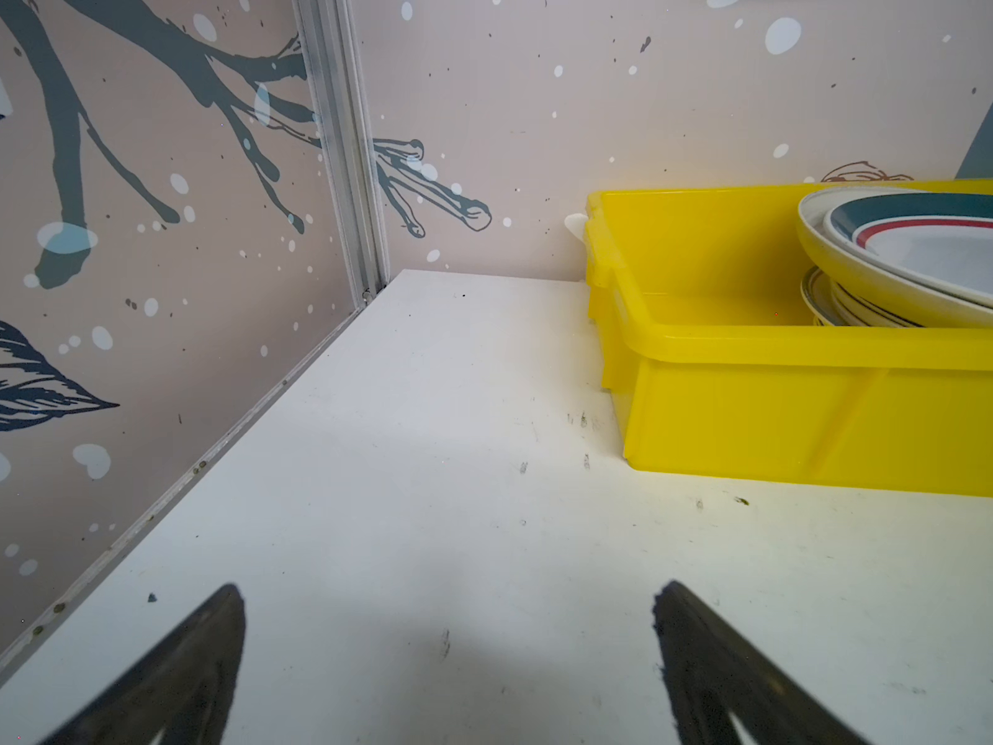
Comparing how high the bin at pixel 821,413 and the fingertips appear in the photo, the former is higher.
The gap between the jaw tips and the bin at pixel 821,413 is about 8.6 in.
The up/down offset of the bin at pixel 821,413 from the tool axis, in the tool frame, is 1.0 in down.
